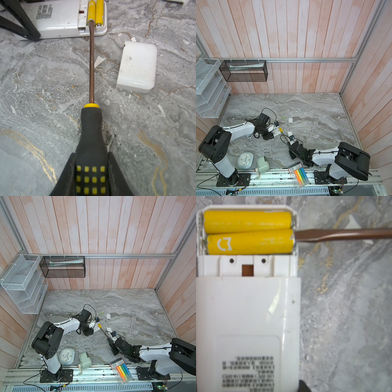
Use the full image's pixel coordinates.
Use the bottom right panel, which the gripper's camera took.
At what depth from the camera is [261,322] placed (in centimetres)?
7.6

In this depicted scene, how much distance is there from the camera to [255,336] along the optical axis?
7.6 centimetres

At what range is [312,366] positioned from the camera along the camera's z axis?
0.342ft

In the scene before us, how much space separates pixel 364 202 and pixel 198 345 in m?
0.118

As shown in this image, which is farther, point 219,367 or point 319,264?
point 319,264

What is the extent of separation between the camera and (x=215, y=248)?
0.238 feet

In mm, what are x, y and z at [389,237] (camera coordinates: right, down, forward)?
(52, -30, 115)

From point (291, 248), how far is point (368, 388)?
9.3 centimetres

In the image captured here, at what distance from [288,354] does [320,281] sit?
4.4 cm

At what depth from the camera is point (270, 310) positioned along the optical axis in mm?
78

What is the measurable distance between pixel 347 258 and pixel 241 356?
0.259 ft

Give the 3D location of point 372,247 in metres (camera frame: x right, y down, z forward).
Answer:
(0.043, -0.025, 0.112)

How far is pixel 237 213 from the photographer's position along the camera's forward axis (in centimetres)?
7.5

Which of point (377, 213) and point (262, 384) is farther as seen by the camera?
point (377, 213)

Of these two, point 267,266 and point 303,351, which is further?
point 303,351

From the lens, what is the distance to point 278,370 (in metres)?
0.079

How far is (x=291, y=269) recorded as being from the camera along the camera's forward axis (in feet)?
0.274

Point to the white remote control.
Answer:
(247, 312)
